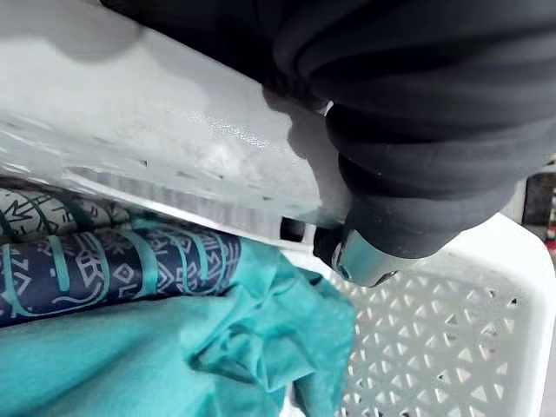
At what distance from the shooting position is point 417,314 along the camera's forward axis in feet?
0.572

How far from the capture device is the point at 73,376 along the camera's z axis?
0.084 m

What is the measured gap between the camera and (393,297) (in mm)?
191

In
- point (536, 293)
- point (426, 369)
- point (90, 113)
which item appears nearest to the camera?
point (90, 113)

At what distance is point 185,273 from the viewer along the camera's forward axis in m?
0.114

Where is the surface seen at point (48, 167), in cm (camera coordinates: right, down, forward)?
(-8.0, -1.7, 8.9)

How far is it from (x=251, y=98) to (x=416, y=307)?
0.172 m

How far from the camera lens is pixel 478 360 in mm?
142

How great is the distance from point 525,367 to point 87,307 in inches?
7.57

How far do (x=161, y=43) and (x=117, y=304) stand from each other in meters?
0.092

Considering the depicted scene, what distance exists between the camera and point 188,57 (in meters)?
0.061

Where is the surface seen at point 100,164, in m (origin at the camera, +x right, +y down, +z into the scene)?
(-0.056, -0.016, 0.081)

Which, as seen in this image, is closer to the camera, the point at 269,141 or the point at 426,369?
the point at 269,141

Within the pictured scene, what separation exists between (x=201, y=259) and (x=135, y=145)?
2.64 inches

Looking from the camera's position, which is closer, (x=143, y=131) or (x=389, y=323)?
(x=143, y=131)

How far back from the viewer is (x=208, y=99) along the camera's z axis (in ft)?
0.206

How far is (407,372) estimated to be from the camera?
0.572ft

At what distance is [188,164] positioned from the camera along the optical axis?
6.5cm

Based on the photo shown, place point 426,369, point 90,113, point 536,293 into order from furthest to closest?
1. point 426,369
2. point 536,293
3. point 90,113

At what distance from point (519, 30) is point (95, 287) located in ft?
0.395

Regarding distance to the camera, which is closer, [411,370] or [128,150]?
[128,150]

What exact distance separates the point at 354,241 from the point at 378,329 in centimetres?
14.6

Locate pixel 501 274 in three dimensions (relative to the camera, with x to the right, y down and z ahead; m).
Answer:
(0.098, 0.026, 0.118)
